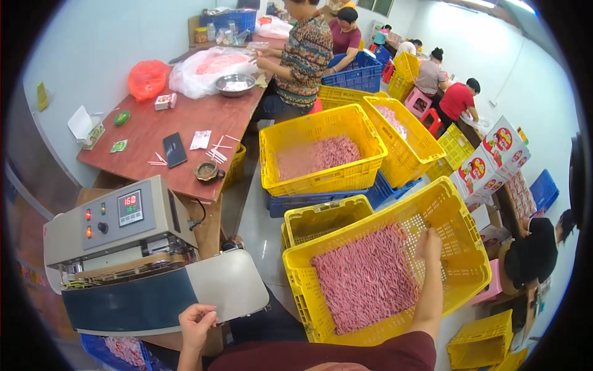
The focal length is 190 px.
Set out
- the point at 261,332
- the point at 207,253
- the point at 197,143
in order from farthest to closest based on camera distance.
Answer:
the point at 197,143 > the point at 207,253 > the point at 261,332

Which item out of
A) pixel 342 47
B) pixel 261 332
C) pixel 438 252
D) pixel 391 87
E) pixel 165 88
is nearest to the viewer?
pixel 261 332

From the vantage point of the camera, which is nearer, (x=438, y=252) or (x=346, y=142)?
(x=438, y=252)

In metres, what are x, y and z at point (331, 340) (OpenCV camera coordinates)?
(0.124, 0.549, 0.471)

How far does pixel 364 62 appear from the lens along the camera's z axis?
5.277ft

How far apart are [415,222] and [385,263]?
24.9cm

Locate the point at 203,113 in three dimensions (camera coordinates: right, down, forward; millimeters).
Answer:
(-407, -300, 729)

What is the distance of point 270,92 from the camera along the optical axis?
1.155 meters

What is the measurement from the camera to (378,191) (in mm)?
1204

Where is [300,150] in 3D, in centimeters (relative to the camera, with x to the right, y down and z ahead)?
(2.9, -19.1, 118.7)

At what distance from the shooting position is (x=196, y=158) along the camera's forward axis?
59.6 cm

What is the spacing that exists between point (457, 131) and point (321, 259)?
1.772m

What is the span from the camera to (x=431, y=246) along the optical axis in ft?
1.413

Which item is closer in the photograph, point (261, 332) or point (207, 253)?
point (261, 332)

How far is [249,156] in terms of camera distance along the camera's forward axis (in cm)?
146.7

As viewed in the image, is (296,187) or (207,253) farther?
(296,187)

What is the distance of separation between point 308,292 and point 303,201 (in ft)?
1.882

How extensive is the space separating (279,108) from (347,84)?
84.9cm

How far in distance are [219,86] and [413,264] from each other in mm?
1218

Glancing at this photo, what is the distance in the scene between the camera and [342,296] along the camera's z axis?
0.620 meters

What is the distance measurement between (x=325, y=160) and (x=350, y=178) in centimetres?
24.3

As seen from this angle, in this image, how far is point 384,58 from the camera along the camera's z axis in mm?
3401

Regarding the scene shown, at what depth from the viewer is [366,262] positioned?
653mm
